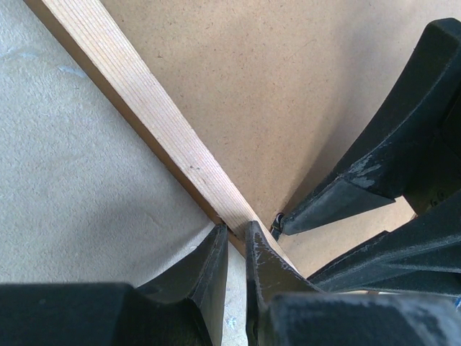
To be level with the brown backing board located at column 277, row 70, the gripper must still advance 2.5 inches.
Horizontally, the brown backing board located at column 277, row 70 is offset from the gripper to the right.
